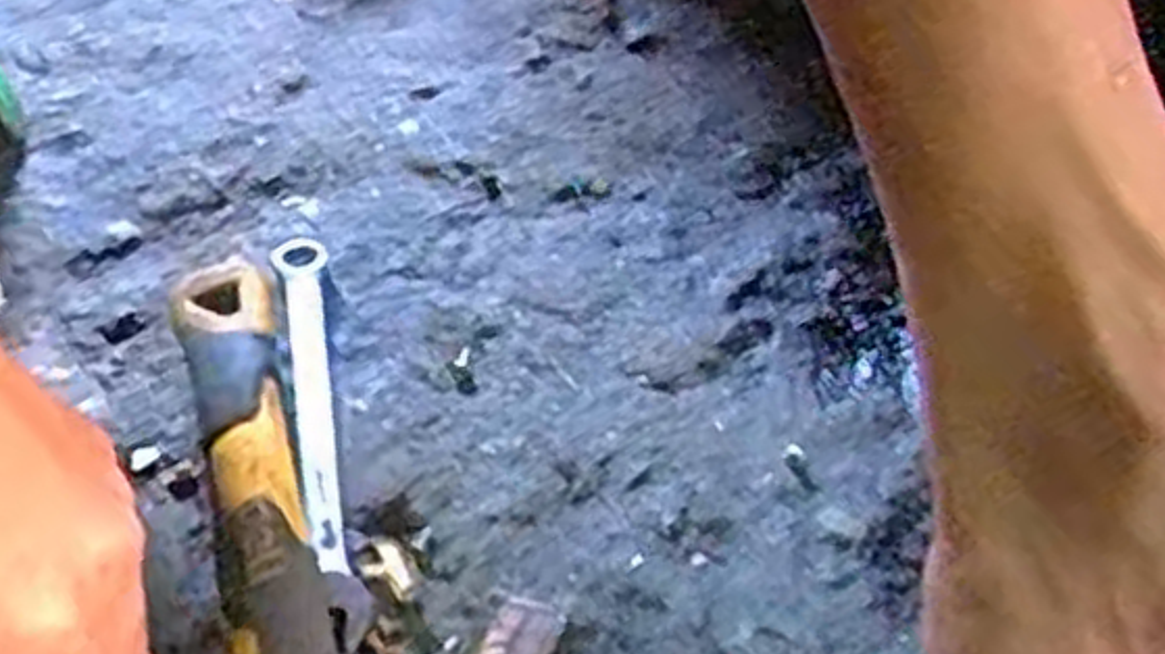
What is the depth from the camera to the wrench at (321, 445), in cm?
43.9
